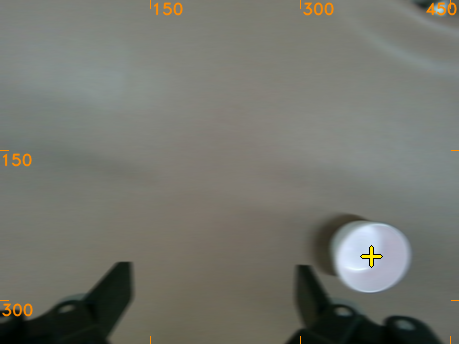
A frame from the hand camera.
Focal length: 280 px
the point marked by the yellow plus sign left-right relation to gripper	right
